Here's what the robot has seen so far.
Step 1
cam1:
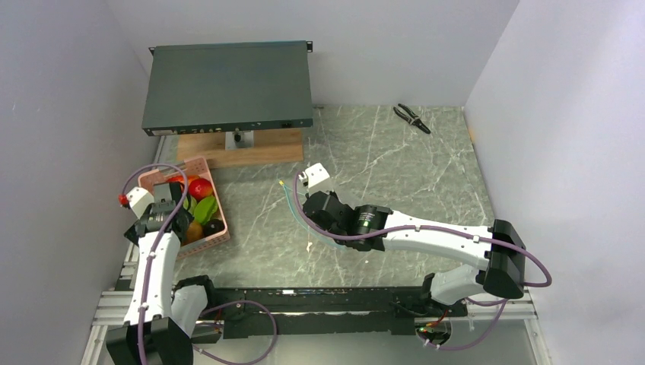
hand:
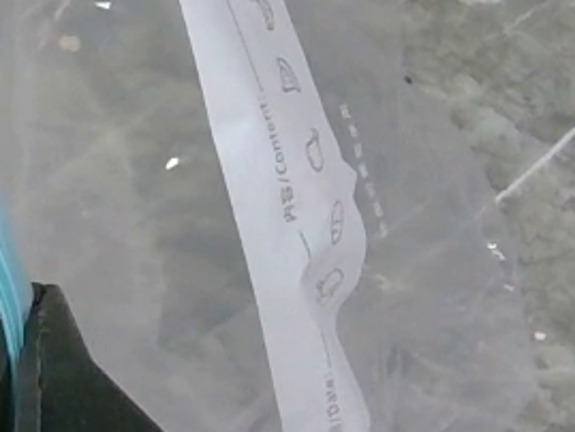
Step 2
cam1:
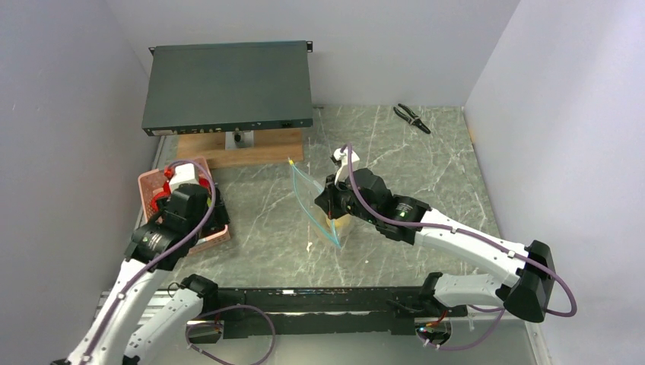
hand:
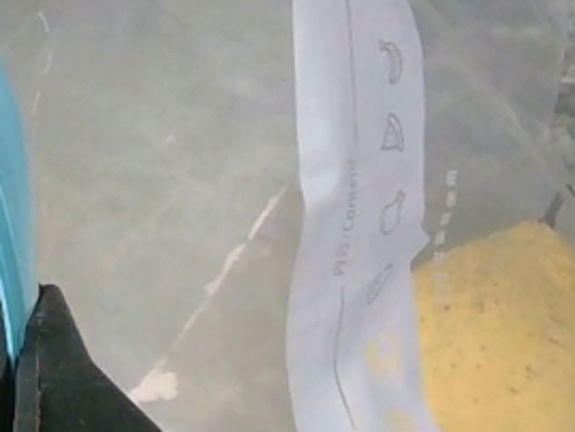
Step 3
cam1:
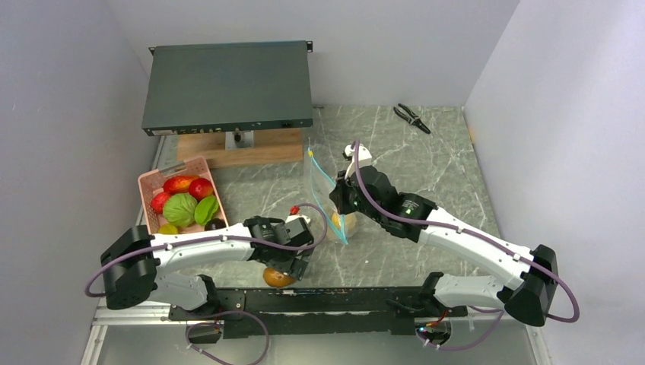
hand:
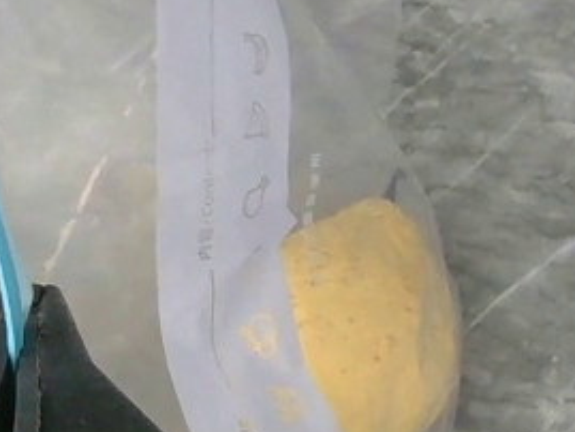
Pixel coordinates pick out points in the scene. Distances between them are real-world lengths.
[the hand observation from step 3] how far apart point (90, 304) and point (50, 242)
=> about 2.9 cm
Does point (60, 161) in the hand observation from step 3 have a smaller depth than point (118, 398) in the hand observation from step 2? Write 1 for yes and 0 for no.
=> 0
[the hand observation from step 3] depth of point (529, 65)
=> about 35.2 cm
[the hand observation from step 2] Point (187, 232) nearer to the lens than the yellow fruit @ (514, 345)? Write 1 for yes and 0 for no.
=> 0
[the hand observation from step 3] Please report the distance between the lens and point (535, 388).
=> about 34.0 cm
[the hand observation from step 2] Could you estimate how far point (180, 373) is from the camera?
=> about 35.3 cm
